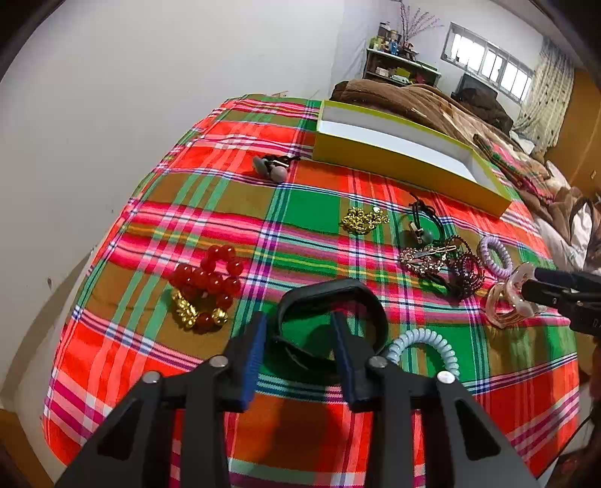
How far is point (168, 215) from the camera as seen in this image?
0.17m

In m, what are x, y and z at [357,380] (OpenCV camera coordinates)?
(0.021, 0.042, 0.070)

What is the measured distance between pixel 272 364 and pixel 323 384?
29 mm

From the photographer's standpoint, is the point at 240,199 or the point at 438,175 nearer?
the point at 240,199

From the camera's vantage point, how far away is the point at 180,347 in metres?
0.11

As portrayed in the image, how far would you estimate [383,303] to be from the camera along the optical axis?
14.1cm

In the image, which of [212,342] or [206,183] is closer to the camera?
[212,342]

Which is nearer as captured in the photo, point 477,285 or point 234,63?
point 477,285

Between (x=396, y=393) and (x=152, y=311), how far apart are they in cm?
13.5

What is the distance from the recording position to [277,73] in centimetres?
92.8

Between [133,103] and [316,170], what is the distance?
28.60 inches

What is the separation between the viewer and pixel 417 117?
1.346 feet

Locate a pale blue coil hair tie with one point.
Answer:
(424, 347)

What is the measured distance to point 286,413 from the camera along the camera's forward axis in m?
0.10

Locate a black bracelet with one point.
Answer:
(338,293)

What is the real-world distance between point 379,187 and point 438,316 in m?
0.14

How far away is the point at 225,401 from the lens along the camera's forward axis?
63mm

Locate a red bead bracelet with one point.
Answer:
(209,277)

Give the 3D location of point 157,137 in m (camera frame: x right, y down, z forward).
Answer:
(-0.508, -0.440, 0.645)

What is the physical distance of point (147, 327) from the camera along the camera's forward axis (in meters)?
0.11
